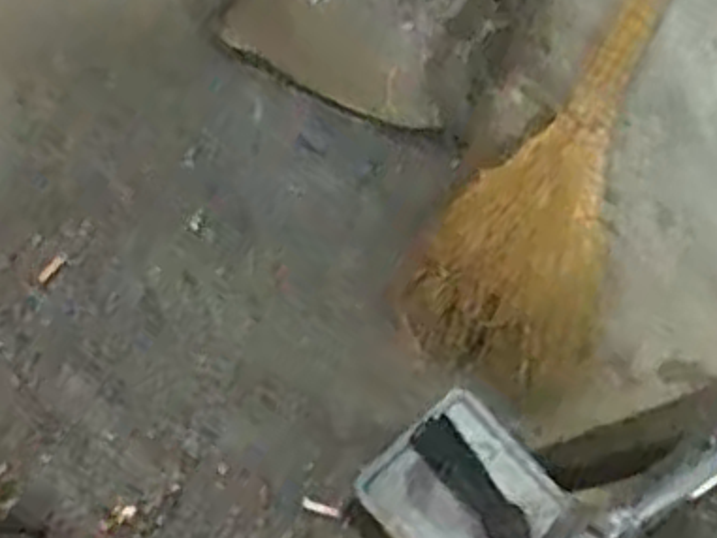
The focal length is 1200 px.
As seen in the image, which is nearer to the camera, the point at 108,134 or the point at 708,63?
the point at 108,134

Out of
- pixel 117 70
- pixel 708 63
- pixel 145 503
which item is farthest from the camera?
pixel 708 63

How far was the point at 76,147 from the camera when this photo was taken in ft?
4.650

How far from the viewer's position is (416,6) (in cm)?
151.1

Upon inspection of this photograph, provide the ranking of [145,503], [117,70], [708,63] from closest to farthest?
[145,503] < [117,70] < [708,63]

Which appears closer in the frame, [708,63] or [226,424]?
[226,424]

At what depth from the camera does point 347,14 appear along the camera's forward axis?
1.516 m

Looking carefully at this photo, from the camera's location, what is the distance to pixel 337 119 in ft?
4.834

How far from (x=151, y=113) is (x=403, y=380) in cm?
44.1

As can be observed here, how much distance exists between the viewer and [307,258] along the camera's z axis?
4.747 ft

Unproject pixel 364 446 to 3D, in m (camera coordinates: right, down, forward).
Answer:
(0.006, 0.203, 1.367)

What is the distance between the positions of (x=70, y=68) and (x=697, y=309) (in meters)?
0.812

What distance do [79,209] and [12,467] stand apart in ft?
1.019

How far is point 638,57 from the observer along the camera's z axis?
151.4 centimetres

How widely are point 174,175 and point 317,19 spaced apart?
268mm

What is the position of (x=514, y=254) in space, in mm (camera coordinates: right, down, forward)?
(186, -17, 1434)

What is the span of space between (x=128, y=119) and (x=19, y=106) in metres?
0.127

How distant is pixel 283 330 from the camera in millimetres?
1416

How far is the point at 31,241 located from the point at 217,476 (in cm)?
34.4

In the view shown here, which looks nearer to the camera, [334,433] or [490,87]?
[334,433]

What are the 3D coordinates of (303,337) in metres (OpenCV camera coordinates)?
(-0.065, 0.081, 1.414)

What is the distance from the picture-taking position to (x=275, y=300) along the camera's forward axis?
1.427 meters

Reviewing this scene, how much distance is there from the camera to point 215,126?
146.5cm
